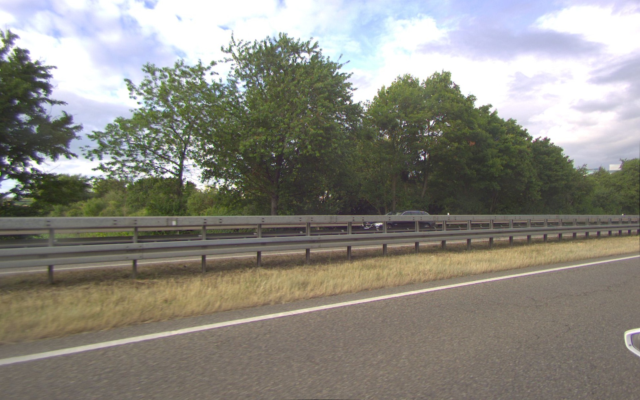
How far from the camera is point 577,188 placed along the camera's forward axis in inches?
1612

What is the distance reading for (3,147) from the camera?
606 inches

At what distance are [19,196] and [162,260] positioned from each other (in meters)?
14.7

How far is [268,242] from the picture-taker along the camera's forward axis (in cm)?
771

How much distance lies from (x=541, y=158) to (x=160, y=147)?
36.0m

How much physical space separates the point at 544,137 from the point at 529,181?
24.3 ft

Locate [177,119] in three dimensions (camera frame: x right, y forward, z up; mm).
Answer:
(-7767, 17623, 4304)

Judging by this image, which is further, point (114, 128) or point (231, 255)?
point (114, 128)

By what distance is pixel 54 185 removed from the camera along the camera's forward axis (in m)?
19.2

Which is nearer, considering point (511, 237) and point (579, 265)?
point (579, 265)

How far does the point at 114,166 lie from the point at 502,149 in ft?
101

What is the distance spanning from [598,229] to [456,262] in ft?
60.2

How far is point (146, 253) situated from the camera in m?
6.37

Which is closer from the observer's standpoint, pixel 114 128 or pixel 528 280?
pixel 528 280

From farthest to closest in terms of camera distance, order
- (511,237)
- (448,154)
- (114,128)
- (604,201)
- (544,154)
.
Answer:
(604,201), (544,154), (448,154), (114,128), (511,237)

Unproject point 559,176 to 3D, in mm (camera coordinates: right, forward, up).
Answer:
(26104, 36171, 2744)

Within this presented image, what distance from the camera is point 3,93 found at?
47.6ft

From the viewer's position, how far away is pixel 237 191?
956 inches

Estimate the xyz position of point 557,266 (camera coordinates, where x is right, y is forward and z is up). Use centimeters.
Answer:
(567, 791, -147)

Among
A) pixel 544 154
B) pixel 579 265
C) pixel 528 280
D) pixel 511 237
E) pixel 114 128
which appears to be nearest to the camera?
pixel 528 280

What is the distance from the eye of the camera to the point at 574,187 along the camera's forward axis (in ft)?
138

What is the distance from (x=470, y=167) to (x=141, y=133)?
82.5ft

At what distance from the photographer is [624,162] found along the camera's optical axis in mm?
50977
